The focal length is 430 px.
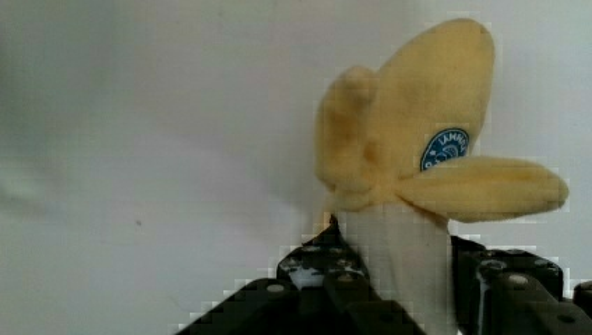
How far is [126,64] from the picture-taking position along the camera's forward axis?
18.9cm

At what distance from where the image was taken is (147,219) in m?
0.192

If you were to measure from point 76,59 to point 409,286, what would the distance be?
0.538 ft

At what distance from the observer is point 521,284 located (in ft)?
0.371

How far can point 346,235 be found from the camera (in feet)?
0.485

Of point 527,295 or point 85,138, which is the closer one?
point 527,295

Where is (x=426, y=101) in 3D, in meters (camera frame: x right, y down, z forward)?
(0.046, -0.023, 0.160)

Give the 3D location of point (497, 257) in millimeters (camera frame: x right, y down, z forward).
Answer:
(60, 29, 133)

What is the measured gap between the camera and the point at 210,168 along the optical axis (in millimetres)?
193

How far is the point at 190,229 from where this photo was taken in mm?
193

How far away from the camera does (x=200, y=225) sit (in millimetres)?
193

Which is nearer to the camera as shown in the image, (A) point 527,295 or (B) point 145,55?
(A) point 527,295

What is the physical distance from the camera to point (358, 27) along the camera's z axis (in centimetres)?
19.4

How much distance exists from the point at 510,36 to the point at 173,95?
15.4 centimetres

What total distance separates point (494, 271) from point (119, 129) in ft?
0.522

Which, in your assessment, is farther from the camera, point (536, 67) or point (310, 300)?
point (536, 67)

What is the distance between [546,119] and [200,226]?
0.165 meters

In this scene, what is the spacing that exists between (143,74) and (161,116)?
0.020m

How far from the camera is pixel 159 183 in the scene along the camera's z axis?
0.633 feet

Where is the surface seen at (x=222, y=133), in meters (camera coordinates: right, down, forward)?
(-0.036, -0.013, 0.193)

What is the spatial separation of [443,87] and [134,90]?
0.130 meters
